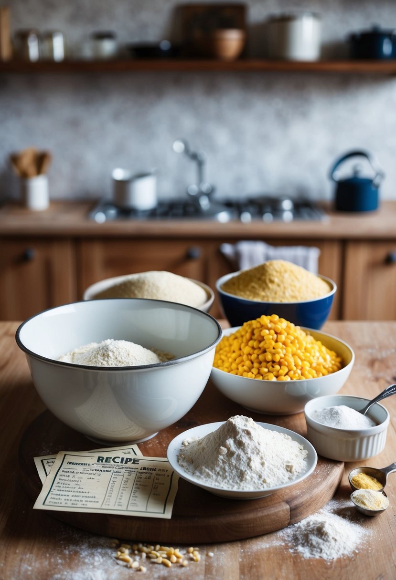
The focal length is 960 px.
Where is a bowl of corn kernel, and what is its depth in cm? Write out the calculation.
Pixel: (279, 365)
Opposite edges: (213, 365), (353, 363)
Size in pixels = √((353 − 213)² + (365 − 363)²) = 140 px
Real size ≈ 18.5 cm
Depth = focal length × real size ÷ size in pixels = 960 × 18.5 ÷ 140 = 126.9 cm
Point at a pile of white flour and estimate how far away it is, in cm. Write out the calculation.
Pixel: (244, 456)
Opposite edges: (178, 454), (305, 458)
Size in pixels = √((305 − 178)² + (458 − 454)²) = 127 px
Real size ≈ 14.3 cm
Depth = focal length × real size ÷ size in pixels = 960 × 14.3 ÷ 127 = 108.1 cm
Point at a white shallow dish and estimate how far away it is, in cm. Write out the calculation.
Pixel: (230, 491)
Opposite edges: (166, 456), (315, 466)
Size in pixels = √((315 − 166)² + (466 − 456)²) = 149 px
Real size ≈ 17.1 cm
Depth = focal length × real size ÷ size in pixels = 960 × 17.1 ÷ 149 = 110.2 cm
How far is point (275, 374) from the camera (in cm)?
125.1
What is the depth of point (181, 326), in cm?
131.7
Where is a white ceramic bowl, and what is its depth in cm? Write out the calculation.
Pixel: (118, 385)
Opposite edges: (29, 366), (212, 360)
Size in pixels = √((212 − 29)² + (366 − 360)²) = 183 px
Real size ≈ 22.0 cm
Depth = focal length × real size ÷ size in pixels = 960 × 22.0 ÷ 183 = 115.4 cm
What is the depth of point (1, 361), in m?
1.505
